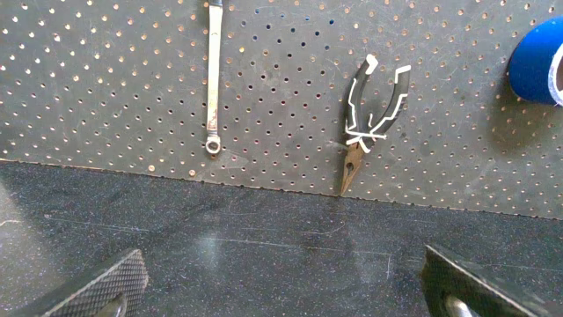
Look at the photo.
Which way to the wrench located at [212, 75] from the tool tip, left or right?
Left

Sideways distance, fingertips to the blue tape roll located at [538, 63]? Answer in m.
Right by 0.244 m

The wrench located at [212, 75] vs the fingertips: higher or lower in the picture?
Higher

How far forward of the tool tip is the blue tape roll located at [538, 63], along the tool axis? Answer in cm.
Around 23.8 cm

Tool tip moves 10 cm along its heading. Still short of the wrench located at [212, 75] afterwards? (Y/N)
Y

